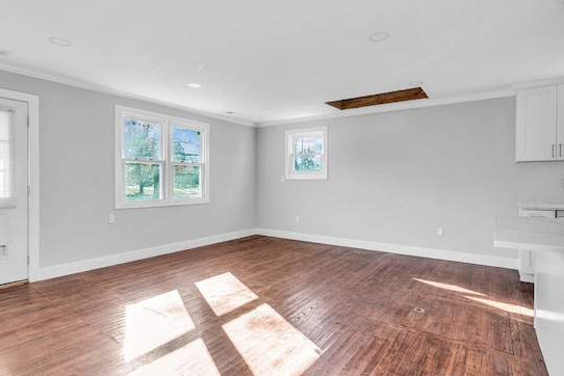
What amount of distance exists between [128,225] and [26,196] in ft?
4.23

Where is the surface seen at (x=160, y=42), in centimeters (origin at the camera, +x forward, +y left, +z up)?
(284, 114, 137)

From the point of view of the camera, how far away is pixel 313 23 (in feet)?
8.21

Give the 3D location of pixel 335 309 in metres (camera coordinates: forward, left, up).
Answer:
(2.89, -0.51, -1.16)

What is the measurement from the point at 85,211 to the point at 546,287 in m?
4.90

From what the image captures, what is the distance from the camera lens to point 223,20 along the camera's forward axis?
2.46m

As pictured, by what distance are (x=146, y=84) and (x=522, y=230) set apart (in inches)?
170

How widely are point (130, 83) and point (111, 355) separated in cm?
332

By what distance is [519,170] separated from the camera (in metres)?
4.11

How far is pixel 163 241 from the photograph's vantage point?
503 cm

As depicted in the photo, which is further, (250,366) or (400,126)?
(400,126)

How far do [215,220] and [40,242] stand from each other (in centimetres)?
279

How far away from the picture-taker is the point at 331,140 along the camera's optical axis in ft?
19.0

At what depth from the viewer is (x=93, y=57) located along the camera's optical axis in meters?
3.20

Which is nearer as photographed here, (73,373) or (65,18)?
(73,373)

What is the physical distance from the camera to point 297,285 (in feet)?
11.6

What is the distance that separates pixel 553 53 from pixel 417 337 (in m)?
3.11

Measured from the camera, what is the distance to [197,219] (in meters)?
5.58

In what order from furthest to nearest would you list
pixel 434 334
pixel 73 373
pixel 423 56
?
pixel 423 56 > pixel 434 334 > pixel 73 373

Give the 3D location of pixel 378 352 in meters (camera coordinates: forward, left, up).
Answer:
(2.14, -0.69, -1.17)

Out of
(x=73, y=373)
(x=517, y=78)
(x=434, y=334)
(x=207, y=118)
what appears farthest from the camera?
(x=207, y=118)

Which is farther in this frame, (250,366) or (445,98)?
(445,98)

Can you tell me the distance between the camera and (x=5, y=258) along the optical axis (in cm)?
346
